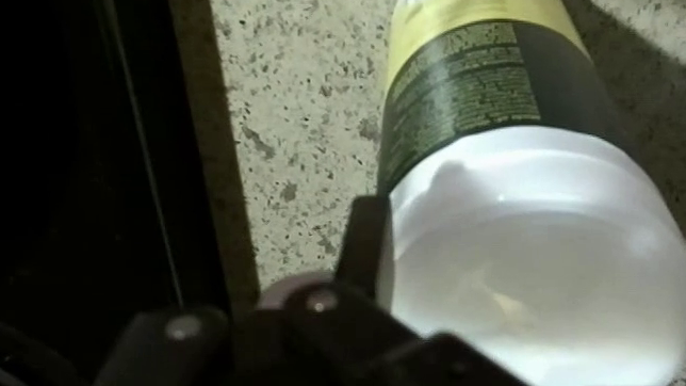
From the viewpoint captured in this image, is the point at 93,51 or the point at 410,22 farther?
the point at 93,51

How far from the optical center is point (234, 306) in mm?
466

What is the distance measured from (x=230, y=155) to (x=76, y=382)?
0.446ft

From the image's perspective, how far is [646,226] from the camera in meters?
0.171

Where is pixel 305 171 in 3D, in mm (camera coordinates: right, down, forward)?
(-19, -12, 415)

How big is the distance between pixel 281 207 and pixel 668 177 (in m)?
0.208

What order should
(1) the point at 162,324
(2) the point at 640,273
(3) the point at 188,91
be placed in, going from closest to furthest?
(1) the point at 162,324 → (2) the point at 640,273 → (3) the point at 188,91

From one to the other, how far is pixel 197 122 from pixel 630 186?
26.9cm

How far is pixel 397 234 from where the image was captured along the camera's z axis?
7.19 inches

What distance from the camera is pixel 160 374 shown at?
10.3 cm

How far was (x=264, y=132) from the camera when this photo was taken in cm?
40.4

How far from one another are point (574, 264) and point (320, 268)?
0.962 feet

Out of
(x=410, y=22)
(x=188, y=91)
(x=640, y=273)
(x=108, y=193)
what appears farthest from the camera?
(x=188, y=91)

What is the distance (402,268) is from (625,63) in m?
0.241

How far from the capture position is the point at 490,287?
178 mm

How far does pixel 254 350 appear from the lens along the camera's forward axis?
0.116 meters

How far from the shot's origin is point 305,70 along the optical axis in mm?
385

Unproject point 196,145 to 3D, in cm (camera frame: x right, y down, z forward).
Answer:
(-7.3, -2.4, 41.0)

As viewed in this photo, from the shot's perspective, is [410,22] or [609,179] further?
[410,22]

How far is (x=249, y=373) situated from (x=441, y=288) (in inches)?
2.92

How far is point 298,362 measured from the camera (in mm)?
114

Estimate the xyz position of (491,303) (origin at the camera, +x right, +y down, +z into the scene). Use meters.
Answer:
(0.034, 0.026, 0.180)

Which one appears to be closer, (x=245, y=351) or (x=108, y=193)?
(x=245, y=351)
